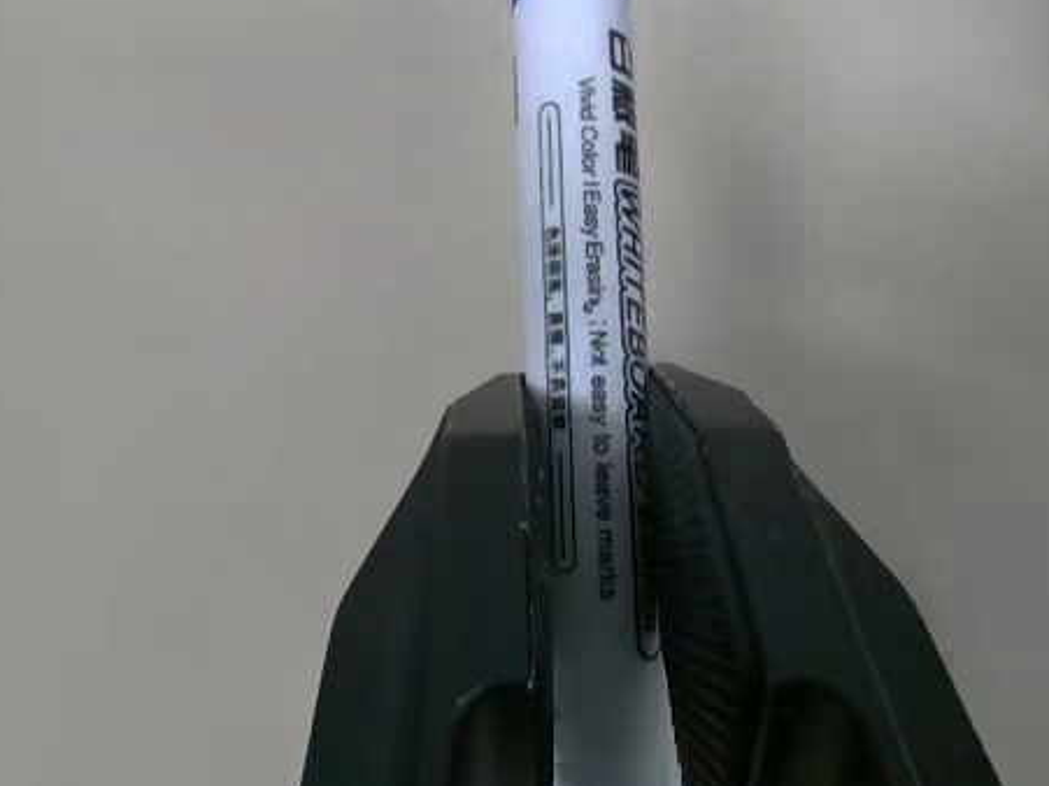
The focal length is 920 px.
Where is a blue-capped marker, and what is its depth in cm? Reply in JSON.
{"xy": [577, 224], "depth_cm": 9.0}
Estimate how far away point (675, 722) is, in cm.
7.8
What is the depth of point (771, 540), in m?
0.065
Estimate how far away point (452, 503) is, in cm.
6.9
